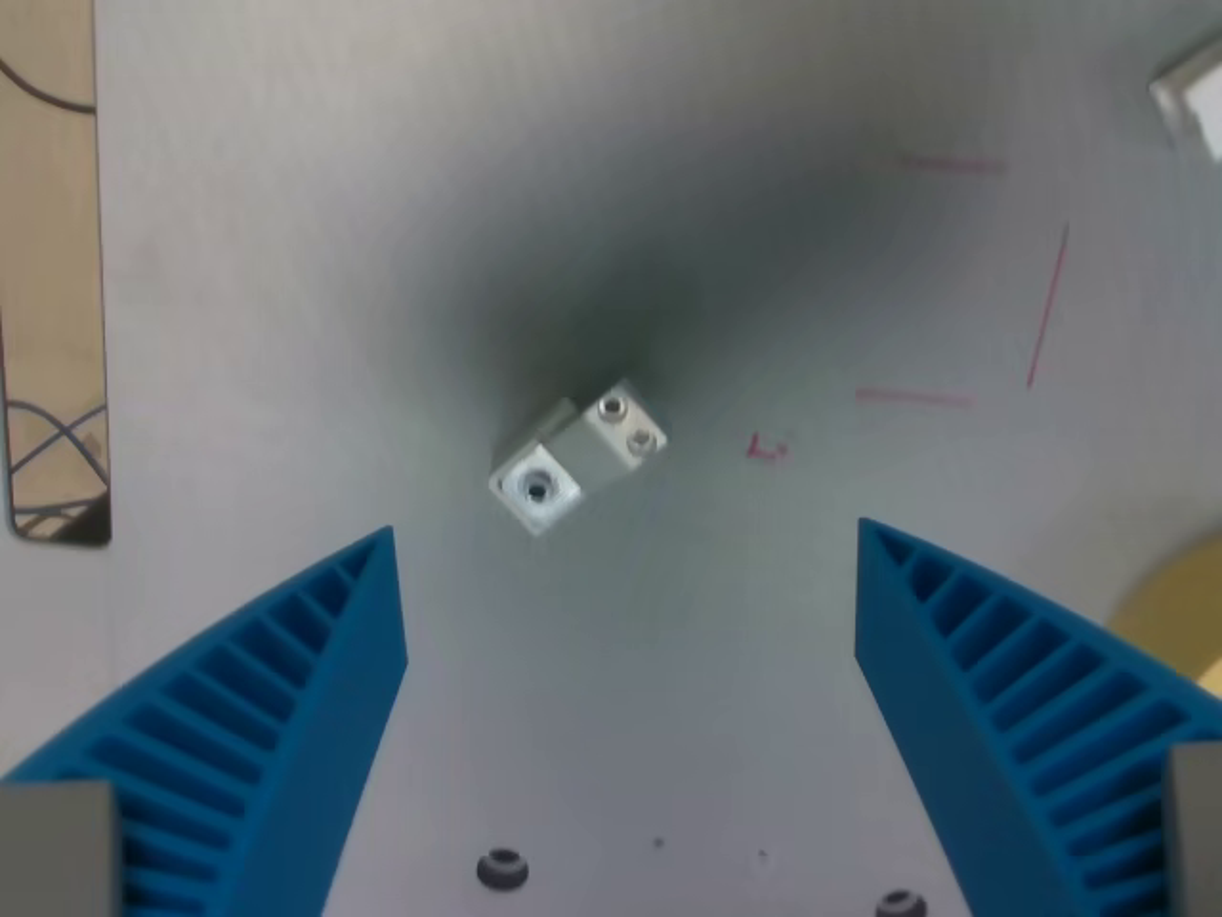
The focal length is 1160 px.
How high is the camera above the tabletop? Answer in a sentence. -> The camera is at 32.8 cm.
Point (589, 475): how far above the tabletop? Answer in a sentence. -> Its height is 2.6 cm.
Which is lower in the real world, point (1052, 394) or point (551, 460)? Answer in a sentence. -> It's point (1052, 394).
